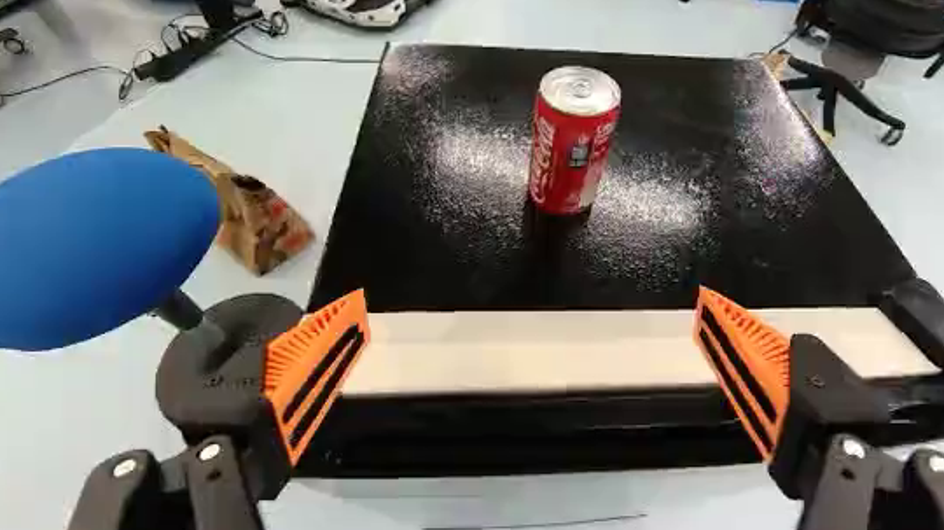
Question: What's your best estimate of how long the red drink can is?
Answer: Approximately 115 mm

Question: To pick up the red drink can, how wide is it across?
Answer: Approximately 53 mm

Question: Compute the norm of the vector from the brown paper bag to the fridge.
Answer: Approximately 930 mm

